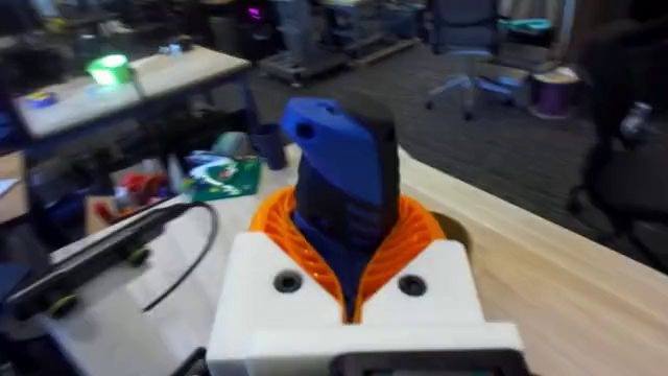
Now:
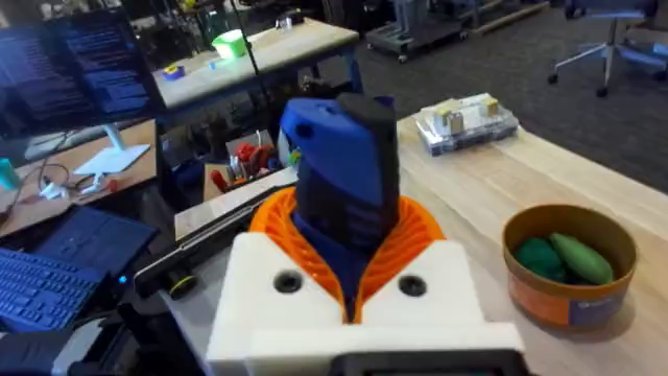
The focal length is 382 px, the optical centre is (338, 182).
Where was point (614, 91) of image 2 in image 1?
[476, 115]
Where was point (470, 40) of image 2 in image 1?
[356, 70]
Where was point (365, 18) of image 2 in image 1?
[255, 47]
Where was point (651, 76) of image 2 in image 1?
[502, 102]
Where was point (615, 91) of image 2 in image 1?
[477, 115]
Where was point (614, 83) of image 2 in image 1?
[476, 108]
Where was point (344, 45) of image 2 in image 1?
[239, 72]
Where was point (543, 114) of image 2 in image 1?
[422, 135]
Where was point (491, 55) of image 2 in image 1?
[376, 84]
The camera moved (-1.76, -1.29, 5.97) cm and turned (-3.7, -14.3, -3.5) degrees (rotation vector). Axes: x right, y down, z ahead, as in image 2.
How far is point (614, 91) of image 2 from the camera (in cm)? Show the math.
Match in image 1: (476, 115)
Lens distortion: small
Corrected for the turn = (476, 115) rotated by (3.7, 14.3, 3.5) degrees = (606, 91)
Disparity in x = 606 − 614 = -8 px, too small to triangulate
Depth by eye ≈ 255.6 cm
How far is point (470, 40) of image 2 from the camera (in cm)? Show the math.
Match in image 1: (356, 70)
Lens distortion: small
Corrected for the turn = (356, 70) rotated by (3.7, 14.3, 3.5) degrees = (465, 41)
Disparity in x = 465 − 470 = -5 px, too small to triangulate
Depth by eye ≈ 396.8 cm
